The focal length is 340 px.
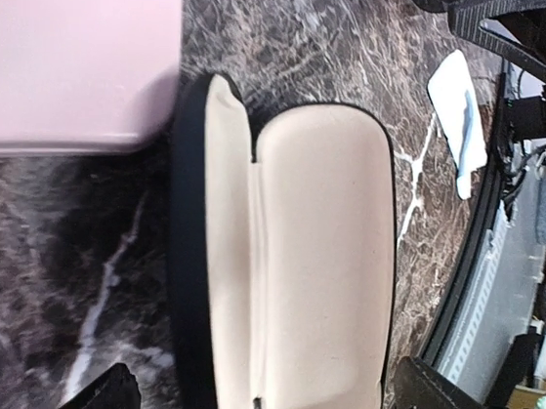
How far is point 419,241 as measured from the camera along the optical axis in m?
0.240

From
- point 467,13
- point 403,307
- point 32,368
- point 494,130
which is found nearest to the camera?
point 32,368

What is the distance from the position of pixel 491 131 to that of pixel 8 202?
0.480m

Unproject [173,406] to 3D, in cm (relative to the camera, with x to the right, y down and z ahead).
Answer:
(-4.3, 8.9, 12.5)

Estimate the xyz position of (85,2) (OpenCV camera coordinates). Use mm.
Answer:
(-57, -62, 78)

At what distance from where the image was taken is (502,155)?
0.367 m

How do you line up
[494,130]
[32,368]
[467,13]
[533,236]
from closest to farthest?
[32,368]
[467,13]
[494,130]
[533,236]

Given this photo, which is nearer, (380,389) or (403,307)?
(380,389)

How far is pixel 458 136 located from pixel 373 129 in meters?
0.213

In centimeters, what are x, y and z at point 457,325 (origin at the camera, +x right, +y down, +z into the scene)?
(18.9, 12.2, 29.2)

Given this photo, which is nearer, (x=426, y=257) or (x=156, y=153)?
(x=156, y=153)

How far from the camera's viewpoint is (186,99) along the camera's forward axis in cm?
8.4

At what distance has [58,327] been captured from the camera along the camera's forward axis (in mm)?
100

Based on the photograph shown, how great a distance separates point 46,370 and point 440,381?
13.2 centimetres

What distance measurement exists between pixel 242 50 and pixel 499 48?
13.0cm

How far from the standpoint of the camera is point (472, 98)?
32.1cm

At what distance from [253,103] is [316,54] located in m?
0.058

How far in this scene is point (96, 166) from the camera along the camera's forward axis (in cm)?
11.1

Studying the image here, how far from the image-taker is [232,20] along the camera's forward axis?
0.478 feet

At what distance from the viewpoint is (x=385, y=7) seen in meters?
0.228

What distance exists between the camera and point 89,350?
106 millimetres

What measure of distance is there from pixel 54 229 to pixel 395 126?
0.699 feet

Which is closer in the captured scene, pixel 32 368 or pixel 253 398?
pixel 32 368
